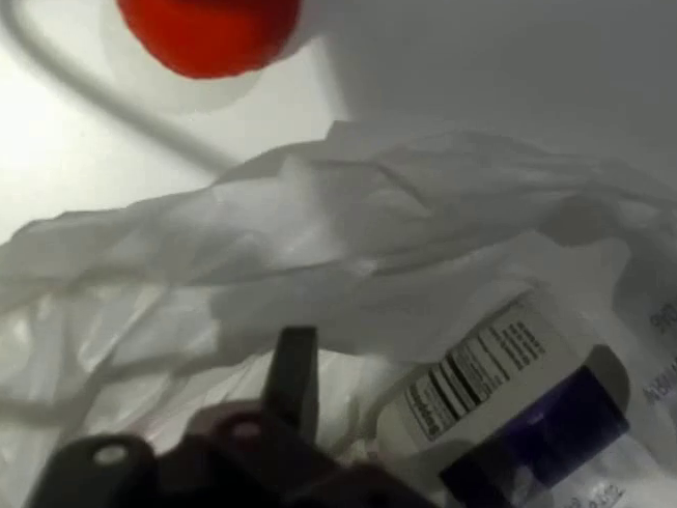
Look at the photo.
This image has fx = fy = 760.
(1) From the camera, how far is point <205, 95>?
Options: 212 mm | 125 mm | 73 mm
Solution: 212 mm
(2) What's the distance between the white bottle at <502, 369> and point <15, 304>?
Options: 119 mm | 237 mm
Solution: 119 mm
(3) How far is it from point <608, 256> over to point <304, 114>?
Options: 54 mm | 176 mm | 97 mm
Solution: 97 mm
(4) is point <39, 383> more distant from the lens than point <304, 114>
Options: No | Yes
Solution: No
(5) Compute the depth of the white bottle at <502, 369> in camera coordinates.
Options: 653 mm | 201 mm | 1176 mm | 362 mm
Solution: 201 mm
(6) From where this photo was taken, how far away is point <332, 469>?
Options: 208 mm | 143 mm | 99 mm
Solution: 99 mm
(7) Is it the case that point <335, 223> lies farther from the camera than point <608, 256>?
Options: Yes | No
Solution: No
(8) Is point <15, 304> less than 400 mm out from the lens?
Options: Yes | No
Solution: Yes
